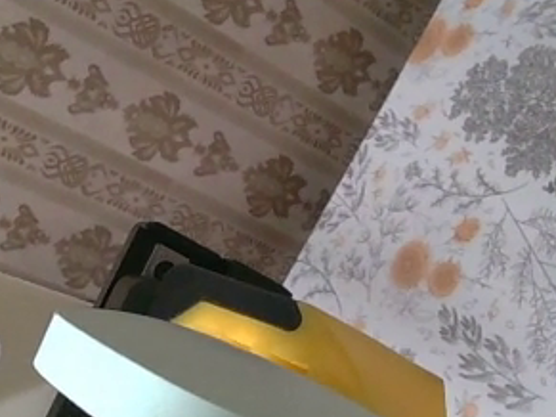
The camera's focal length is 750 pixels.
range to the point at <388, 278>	23.7 inches
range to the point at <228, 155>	29.1 inches
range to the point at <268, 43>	28.5 inches
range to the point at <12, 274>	26.9 inches
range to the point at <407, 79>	27.2 inches
